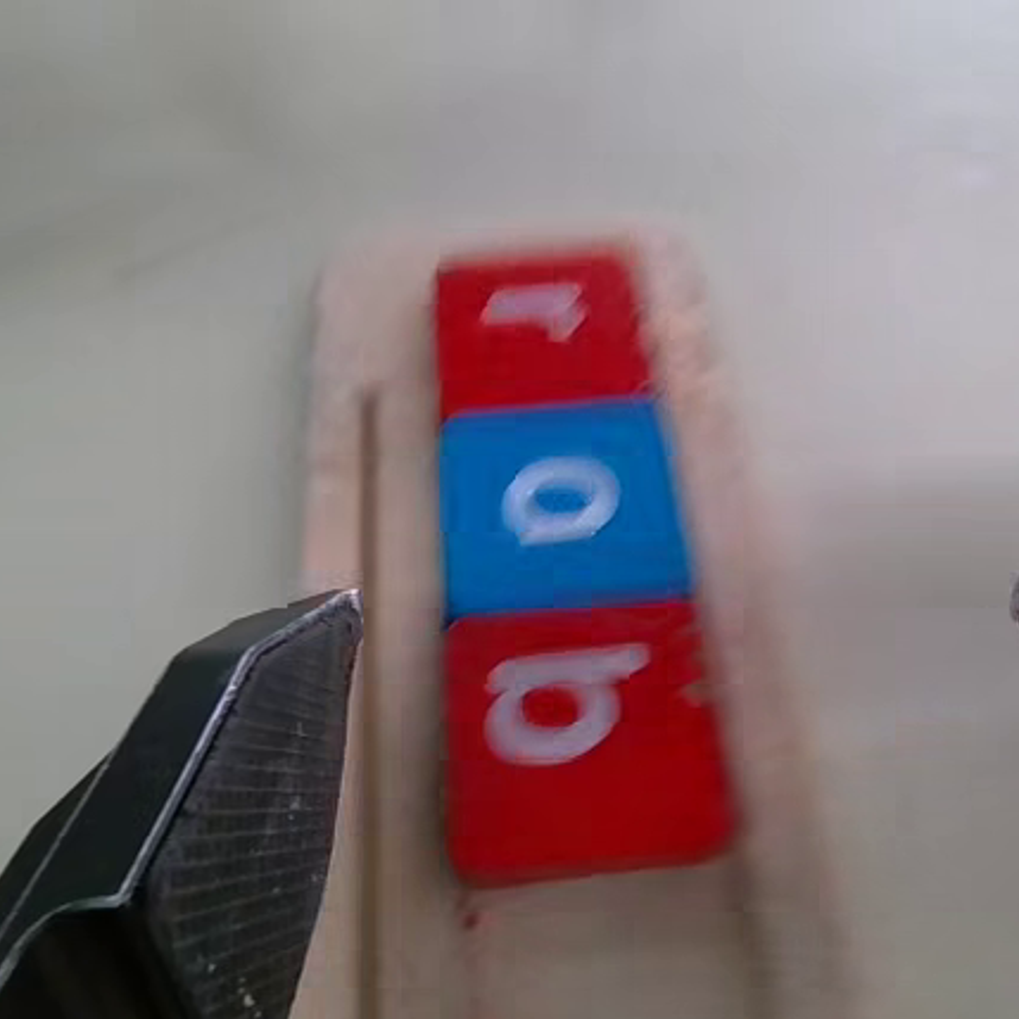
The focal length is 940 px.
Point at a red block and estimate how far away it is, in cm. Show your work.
Pixel: (583, 725)
Edges: (448, 754), (718, 732)
Span in pixels = sqrt((718 - 448)^2 + (754 - 732)^2) = 271 px
Actual span ≈ 3.1 cm
Depth = focal length * actual span / span in pixels = 940 * 3.1 / 271 = 10.8 cm
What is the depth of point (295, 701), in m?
0.082
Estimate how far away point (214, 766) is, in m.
0.065
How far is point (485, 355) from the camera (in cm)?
13.5
